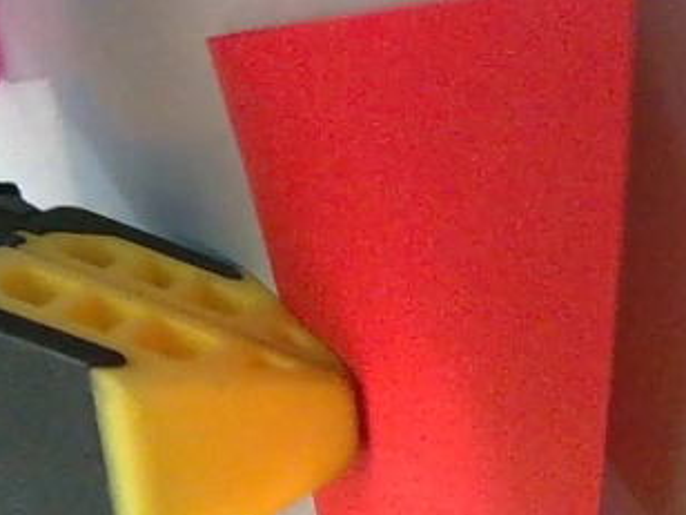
Query: Find the depth of the spot at pixel [47, 406]. Report lengths in centimeters. Use a full sentence.
Result: The depth of the spot at pixel [47, 406] is 12.0 cm.
Query: How far apart, point to point, are the spot at pixel [197, 380] and the spot at pixel [653, 190]? Report lengths in centimeters. Use a full sentence.
Result: The distance separating the spot at pixel [197, 380] and the spot at pixel [653, 190] is roughly 6.7 cm.
Query: I'm trying to figure out if the paper at [451, 290] or the spot at pixel [197, 380] is closer to the camera. Which? Use a full sentence.
Result: Depth-wise, of the paper at [451, 290] and the spot at pixel [197, 380], the nearer is the paper at [451, 290].
Query: For the spot at pixel [684, 139] and the spot at pixel [194, 25], whose distance to the camera is larger? Use a full sentence.
Result: In this photo, of the spot at pixel [684, 139] and the spot at pixel [194, 25], the more distant one is the spot at pixel [194, 25].
Query: For this image, determine the depth of the spot at pixel [598, 273]. Report lengths in centimeters. Use a full sentence.
Result: The camera sees the spot at pixel [598, 273] at a depth of 7.9 cm.
Query: What's the length of the vector from the paper at [451, 290] to the spot at pixel [194, 25]? Report lengths in centimeters. Use a full sentence.
Result: distance from the paper at [451, 290] to the spot at pixel [194, 25] is roughly 7.9 cm
Query: Tell me the distance from the viewpoint to the spot at pixel [653, 190]. Report lengths in centimeters. Use a full sentence.
Result: From where the picture was taken, the spot at pixel [653, 190] is about 8.0 cm away.
Query: depth of the spot at pixel [168, 313]
Report lengths in centimeters. Use a full sentence.
Result: The distance from the camera to the spot at pixel [168, 313] is 13.7 cm.
